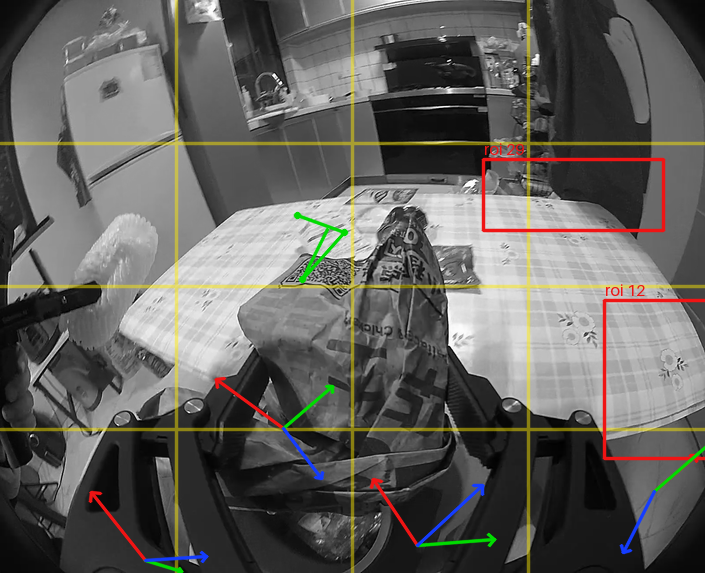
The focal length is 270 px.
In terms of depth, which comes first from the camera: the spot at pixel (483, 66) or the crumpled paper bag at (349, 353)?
crumpled paper bag at (349, 353)
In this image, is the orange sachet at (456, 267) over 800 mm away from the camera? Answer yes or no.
no
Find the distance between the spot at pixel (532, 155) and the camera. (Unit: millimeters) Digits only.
1124
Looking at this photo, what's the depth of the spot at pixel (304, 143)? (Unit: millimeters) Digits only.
1702
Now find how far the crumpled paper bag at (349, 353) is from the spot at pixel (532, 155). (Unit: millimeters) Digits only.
1592
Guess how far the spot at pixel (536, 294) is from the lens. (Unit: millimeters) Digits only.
326
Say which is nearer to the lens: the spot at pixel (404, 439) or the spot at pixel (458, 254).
spot at pixel (404, 439)
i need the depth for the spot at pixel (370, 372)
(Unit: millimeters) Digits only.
91
